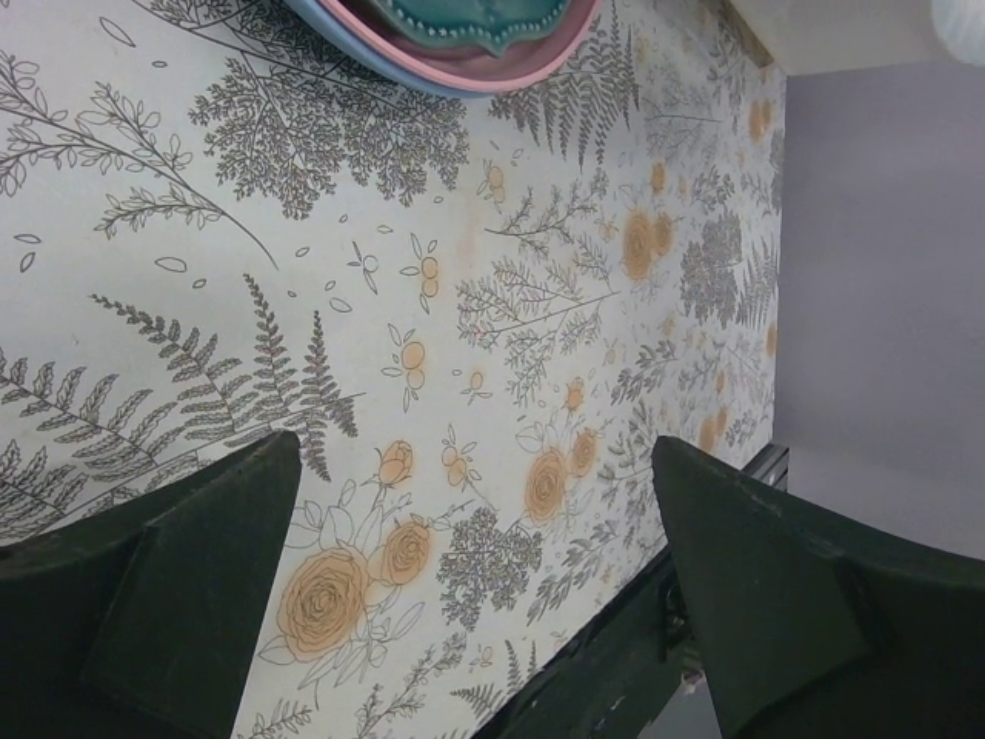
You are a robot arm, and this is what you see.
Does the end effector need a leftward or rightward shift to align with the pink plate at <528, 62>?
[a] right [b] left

a

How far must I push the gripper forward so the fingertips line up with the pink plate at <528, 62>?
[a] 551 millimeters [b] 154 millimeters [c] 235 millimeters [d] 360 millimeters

b

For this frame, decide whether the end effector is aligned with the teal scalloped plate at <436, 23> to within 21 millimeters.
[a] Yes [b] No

b

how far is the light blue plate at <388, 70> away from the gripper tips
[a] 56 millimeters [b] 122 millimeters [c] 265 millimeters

b

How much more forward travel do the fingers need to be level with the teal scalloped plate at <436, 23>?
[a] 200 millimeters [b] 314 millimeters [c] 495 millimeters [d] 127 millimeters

d

